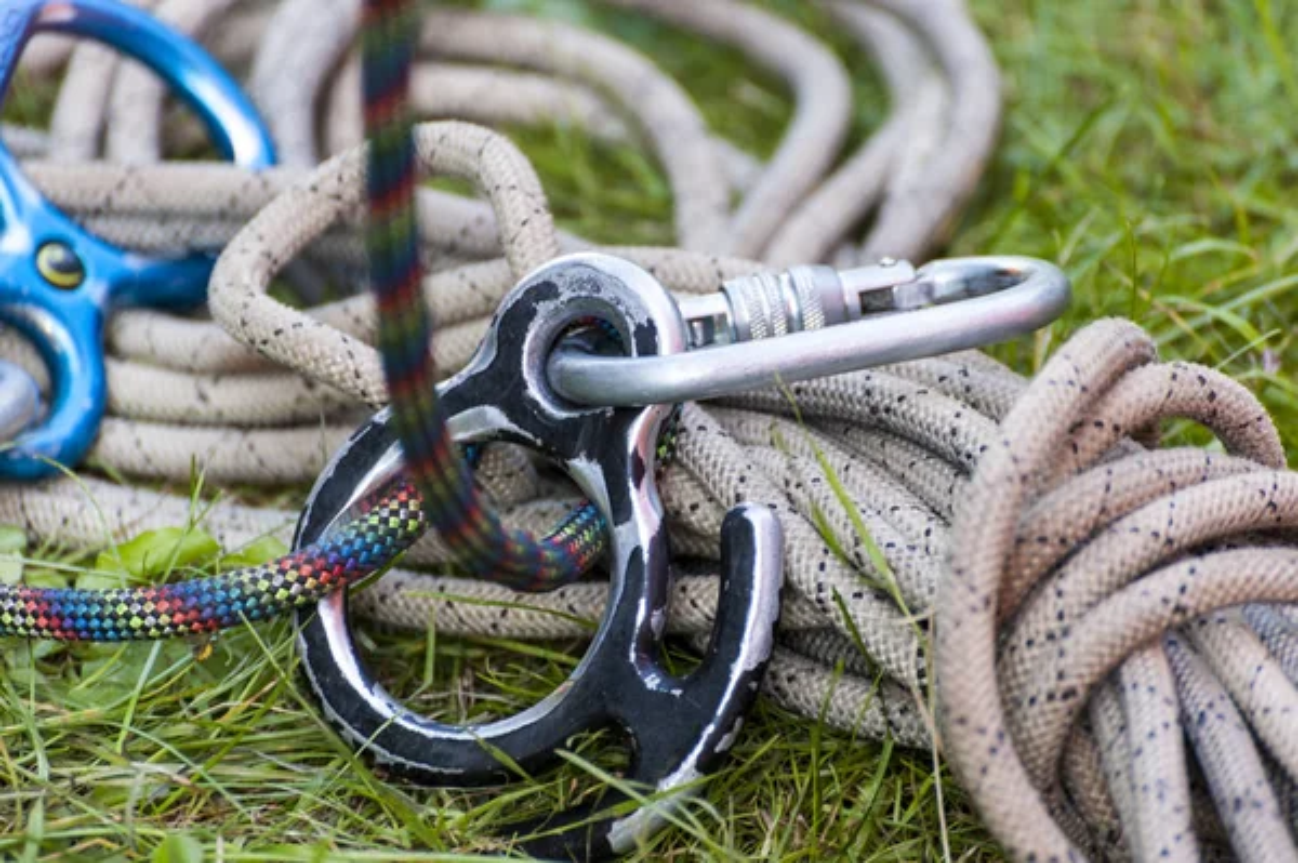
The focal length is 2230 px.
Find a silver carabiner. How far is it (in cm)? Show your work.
Location: (823, 329)
Edges: (550, 381), (1065, 282)
Apparent span = √((1065 - 550)² + (381 - 282)²) = 524 px
Physical span ≈ 10.3 cm
Distance from the camera = focal length × physical span / apparent span = 2230 × 10.3 / 524 = 43.8 cm
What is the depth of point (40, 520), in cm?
50.1
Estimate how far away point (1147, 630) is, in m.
0.402
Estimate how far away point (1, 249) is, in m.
0.515
